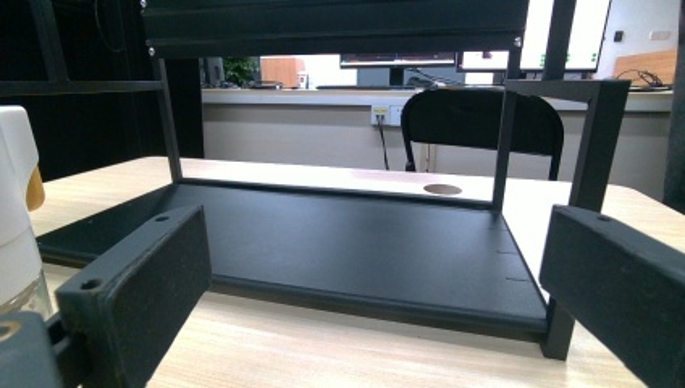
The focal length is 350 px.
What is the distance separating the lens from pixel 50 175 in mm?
1259

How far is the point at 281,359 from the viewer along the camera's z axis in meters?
0.173

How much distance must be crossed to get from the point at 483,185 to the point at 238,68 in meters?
3.892

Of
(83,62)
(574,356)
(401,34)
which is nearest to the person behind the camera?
(574,356)

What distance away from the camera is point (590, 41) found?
1.528 metres

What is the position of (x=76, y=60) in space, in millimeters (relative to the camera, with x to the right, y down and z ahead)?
(-1013, -506, 1329)

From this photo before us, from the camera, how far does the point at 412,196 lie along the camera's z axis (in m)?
0.372

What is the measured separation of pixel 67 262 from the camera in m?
0.263

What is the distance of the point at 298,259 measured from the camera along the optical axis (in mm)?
250

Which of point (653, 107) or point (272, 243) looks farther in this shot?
point (653, 107)

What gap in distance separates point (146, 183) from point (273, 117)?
129.2cm

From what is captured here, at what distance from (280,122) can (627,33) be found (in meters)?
3.086

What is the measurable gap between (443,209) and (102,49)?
1599mm

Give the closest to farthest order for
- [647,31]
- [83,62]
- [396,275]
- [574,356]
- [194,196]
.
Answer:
[574,356], [396,275], [194,196], [83,62], [647,31]

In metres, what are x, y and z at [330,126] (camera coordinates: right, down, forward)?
(-0.057, -0.311, 1.646)

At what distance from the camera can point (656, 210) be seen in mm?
431

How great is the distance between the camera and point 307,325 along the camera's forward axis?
19.8cm

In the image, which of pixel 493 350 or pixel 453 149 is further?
pixel 453 149

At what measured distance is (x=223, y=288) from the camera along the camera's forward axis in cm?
22.4

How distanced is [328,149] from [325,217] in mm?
1368

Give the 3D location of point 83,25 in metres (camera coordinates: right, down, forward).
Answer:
(-0.989, -0.643, 1.331)

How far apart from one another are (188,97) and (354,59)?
885 mm
